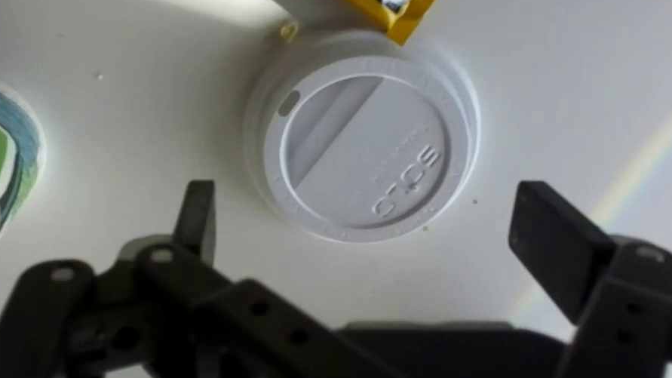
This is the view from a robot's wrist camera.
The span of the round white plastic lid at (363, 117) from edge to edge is 8.9 cm.
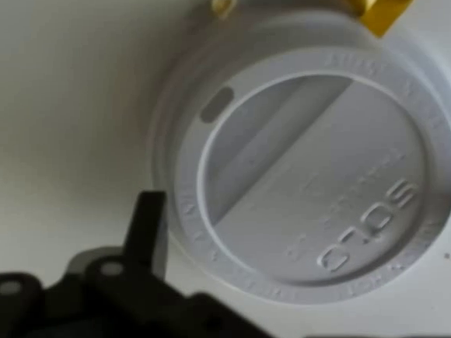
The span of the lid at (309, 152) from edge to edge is 8.8 cm.
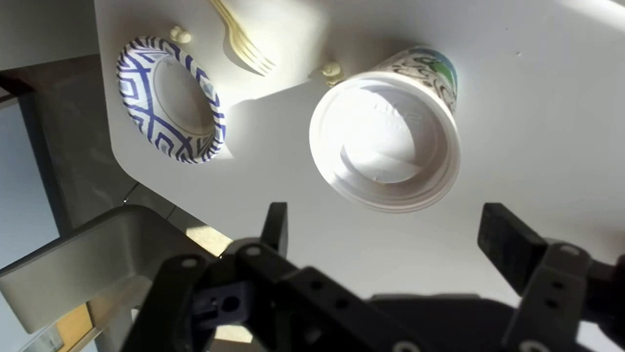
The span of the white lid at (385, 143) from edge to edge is 8.9 cm.
